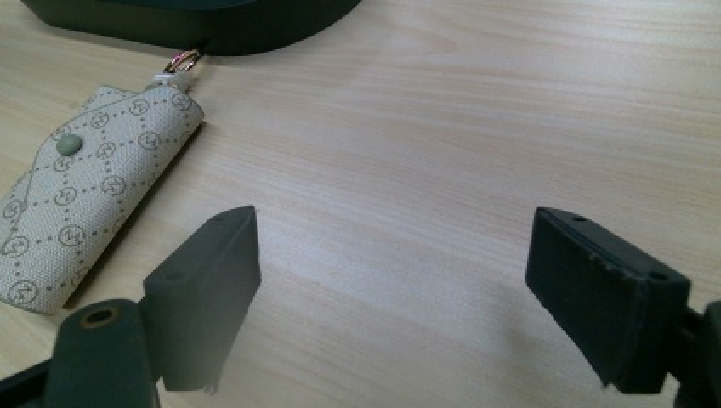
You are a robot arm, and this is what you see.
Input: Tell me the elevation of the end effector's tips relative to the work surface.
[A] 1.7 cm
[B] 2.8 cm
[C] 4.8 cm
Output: B
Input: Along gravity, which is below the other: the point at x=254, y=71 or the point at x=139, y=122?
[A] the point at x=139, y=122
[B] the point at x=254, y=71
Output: B
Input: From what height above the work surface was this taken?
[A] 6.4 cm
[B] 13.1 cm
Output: B
